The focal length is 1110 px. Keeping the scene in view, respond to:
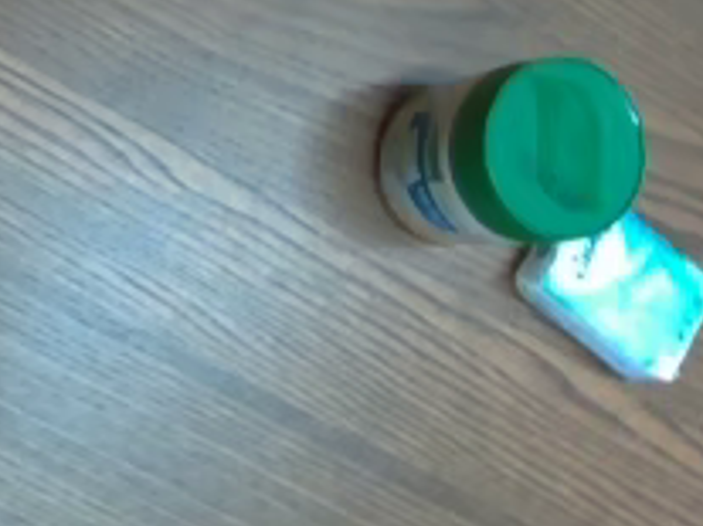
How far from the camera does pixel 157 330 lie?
16.92 inches

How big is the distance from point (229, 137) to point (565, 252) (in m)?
0.145

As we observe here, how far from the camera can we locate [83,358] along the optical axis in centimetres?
41.7

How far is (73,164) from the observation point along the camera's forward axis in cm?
41.5

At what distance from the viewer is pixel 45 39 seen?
0.410m

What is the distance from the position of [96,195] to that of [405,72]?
143 millimetres

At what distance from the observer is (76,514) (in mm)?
416

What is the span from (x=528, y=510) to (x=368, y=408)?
87mm

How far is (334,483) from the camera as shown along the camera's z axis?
0.461 meters

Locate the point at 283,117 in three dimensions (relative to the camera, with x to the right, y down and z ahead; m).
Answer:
(-0.029, -0.060, 0.452)

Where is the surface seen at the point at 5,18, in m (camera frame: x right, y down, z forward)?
(-0.132, -0.094, 0.404)

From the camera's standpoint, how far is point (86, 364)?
0.417 m

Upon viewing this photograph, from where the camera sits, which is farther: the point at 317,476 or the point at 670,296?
the point at 670,296

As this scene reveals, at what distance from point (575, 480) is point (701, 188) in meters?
0.144

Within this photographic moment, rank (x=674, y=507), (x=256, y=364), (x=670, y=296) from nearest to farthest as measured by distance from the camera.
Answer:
(x=256, y=364) → (x=670, y=296) → (x=674, y=507)

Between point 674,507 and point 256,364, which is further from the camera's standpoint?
point 674,507

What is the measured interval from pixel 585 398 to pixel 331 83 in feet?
0.585

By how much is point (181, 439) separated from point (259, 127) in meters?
0.129

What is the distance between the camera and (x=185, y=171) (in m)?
0.434

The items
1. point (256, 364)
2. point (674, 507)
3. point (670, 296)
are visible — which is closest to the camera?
point (256, 364)

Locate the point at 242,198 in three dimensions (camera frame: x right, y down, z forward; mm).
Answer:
(-45, -26, 444)

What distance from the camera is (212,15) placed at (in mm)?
439
